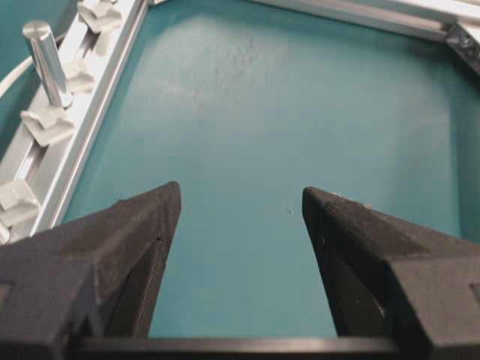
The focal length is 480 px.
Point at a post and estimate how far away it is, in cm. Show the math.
Position in the image: (45, 52)
Edges: (36, 69), (59, 60)
Apparent span = √((59 - 36)² + (69 - 60)²) = 25 px
Actual span ≈ 1.1 cm
Depth = focal length · actual span / apparent span = 480 · 1.1 / 25 = 21.1 cm
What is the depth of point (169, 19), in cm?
32.2
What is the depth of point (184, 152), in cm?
27.5
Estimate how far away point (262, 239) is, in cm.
25.6
